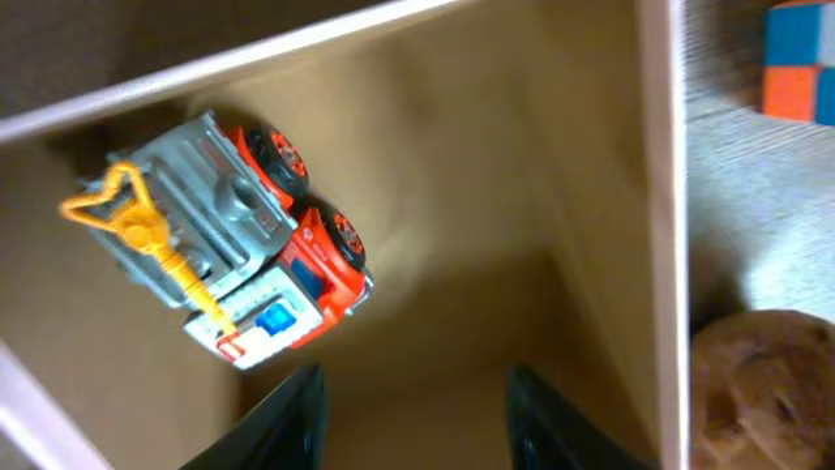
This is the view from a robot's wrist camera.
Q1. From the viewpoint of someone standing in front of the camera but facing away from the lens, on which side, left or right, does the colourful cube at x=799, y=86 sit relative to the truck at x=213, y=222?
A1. right

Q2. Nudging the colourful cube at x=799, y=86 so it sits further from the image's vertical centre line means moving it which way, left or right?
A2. right

